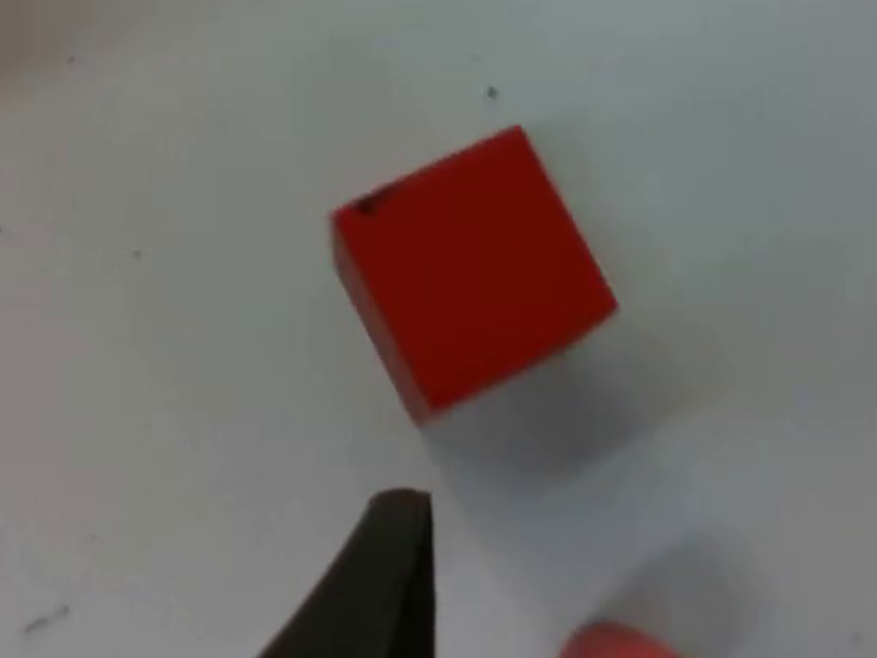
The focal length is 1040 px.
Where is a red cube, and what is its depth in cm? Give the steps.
Position in the image: (470, 274)
Edges: (419, 171), (519, 371)
Size in the image = sqrt((519 - 419)^2 + (371 - 171)^2) = 224 px
Physical size: about 5.0 cm
Distance from the camera = focal length * physical size / size in the image = 1040 * 5.0 / 224 = 23.2 cm
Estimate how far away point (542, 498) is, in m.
0.273
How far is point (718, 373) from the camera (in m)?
0.286
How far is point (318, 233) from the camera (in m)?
0.279
